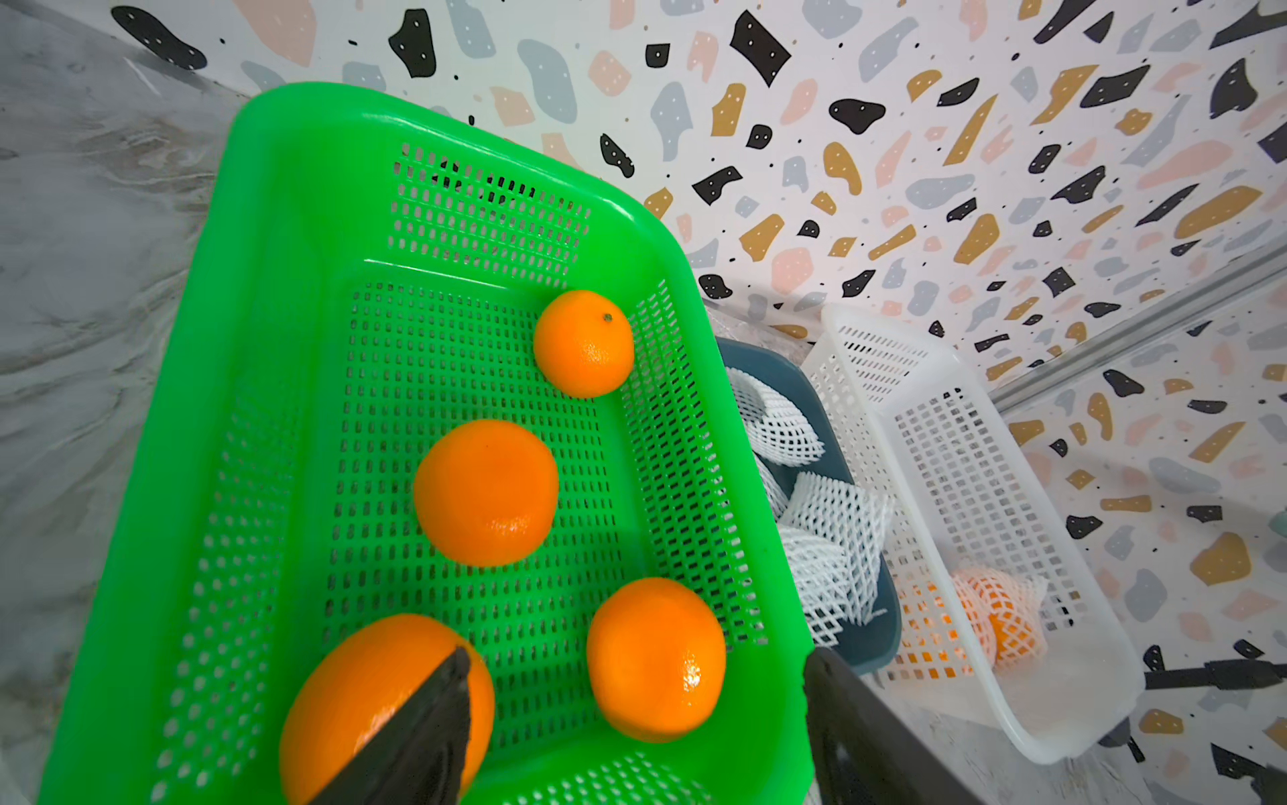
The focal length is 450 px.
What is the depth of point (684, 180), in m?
0.43
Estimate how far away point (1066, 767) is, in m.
0.44
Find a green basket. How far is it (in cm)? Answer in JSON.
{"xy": [395, 239], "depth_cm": 29.8}
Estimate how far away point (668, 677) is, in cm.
21.6
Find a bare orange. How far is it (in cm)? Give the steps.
Position in the image: (484, 490)
Edge pixels: (413, 493), (558, 493)
Apparent size = 558 - 413 = 145 px
Actual size ≈ 7.1 cm
Depth = focal length * actual size / apparent size = 450 * 7.1 / 145 = 22.0 cm
